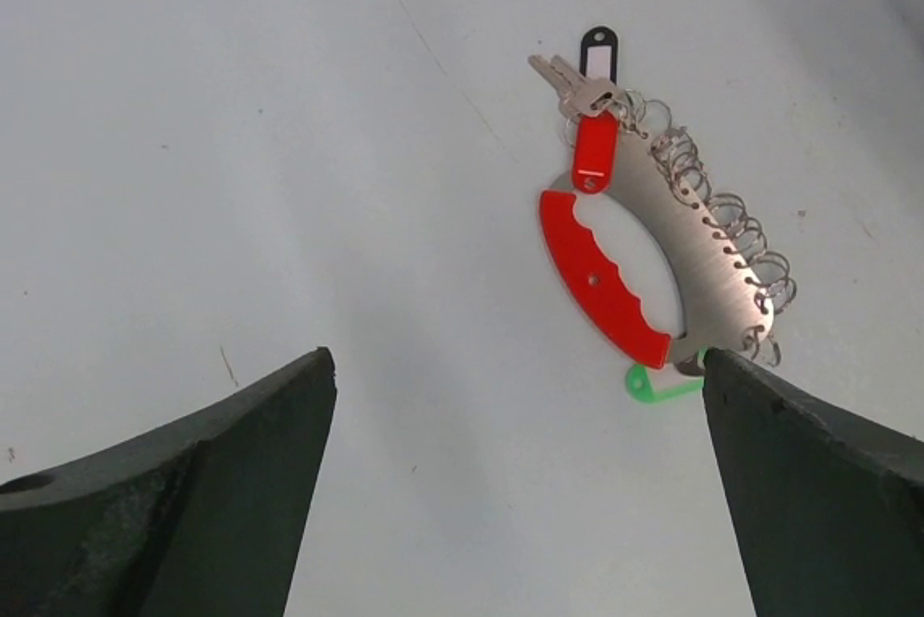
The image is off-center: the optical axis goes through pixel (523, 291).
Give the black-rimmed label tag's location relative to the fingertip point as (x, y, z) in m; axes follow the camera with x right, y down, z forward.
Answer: 0.047, -0.155, 0.227
